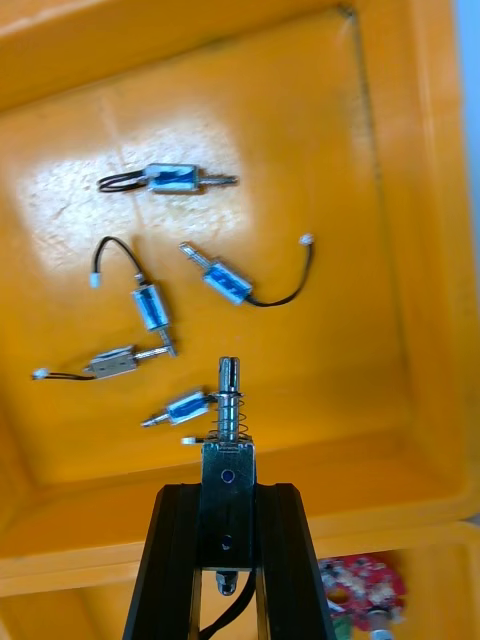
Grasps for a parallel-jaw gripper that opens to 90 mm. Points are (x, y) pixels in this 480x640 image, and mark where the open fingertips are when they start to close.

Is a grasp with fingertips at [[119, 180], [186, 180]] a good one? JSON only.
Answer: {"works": false, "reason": "too_narrow"}

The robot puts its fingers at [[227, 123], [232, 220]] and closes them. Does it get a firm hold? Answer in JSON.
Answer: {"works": false, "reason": "slips"}

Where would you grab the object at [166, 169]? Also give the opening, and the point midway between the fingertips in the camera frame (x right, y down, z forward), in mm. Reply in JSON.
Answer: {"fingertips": [[166, 147], [168, 208]], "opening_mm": 36, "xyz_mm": [-39, -82, 244]}

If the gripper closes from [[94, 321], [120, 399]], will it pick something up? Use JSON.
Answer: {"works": true}

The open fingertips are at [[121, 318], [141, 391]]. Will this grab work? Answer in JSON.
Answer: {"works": true}

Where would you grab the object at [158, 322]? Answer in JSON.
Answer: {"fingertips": [[131, 327], [146, 381]]}

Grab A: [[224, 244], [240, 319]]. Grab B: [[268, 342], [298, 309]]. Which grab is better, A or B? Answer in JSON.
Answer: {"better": "A", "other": "misses"}

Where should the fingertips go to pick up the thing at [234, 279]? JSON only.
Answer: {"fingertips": [[209, 299], [243, 254]]}

